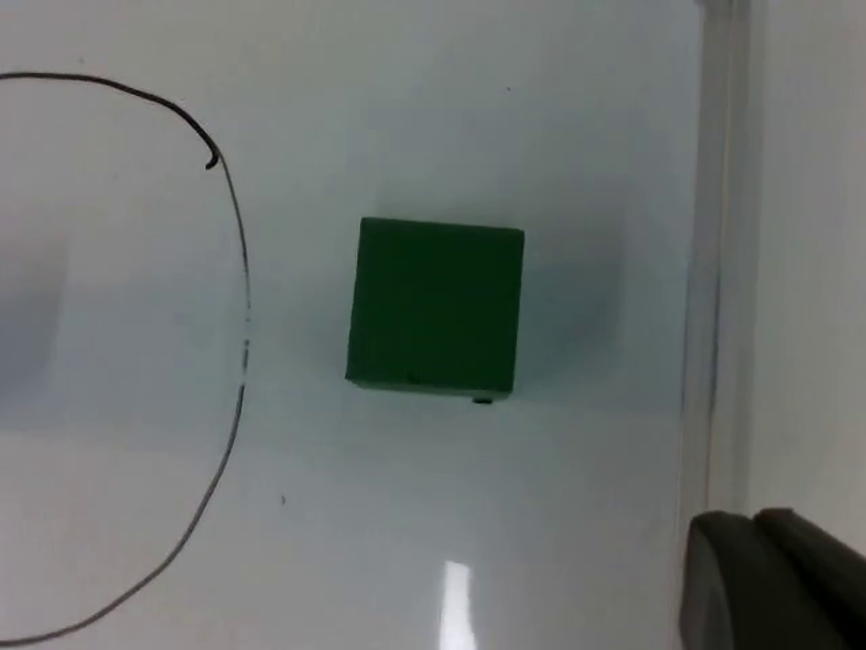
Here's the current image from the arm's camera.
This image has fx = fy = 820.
| breadth of the green cube @ (437,285) | 5 cm |
